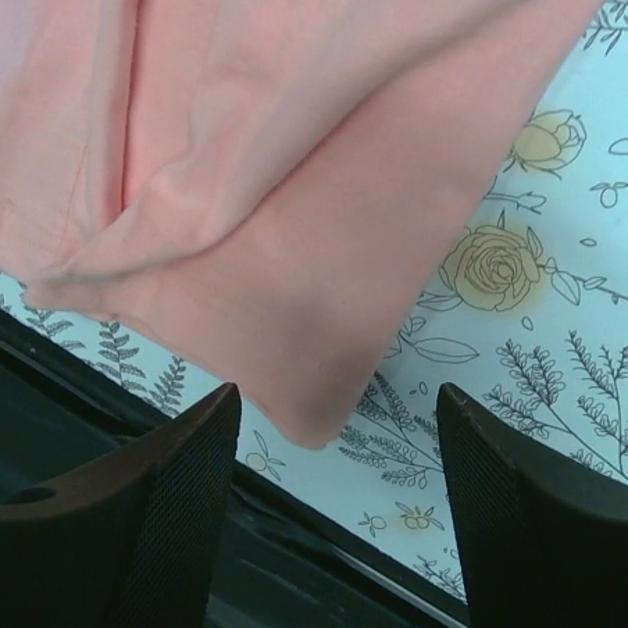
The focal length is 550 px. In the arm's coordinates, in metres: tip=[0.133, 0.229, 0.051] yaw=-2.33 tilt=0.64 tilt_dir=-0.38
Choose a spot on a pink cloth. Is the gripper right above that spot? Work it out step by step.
Pink cloth: at (238, 172)
Spot straight below the gripper: (368, 352)
Offset right in the picture ≈ -0.040 m
Offset up in the picture ≈ 0.058 m
Picture right, in the arm's axes = (cos(yaw), sin(yaw)) = (cos(-2.33), sin(-2.33)) = (-0.688, -0.725)
Picture up, in the arm's axes = (-sin(yaw), cos(yaw)) = (0.725, -0.688)
Move = offset right * picture right + offset up * picture up = -0.040 * (-0.688, -0.725) + 0.058 * (0.725, -0.688) = (0.070, -0.011) m
Goal = tip + move = (0.133, 0.229) + (0.070, -0.011) = (0.203, 0.218) m
Length of the move = sqrt(0.070^2 + (-0.011)^2) = 0.071 m
Lined up (within 0.02 m)? 0.071 >= 0.02, so no
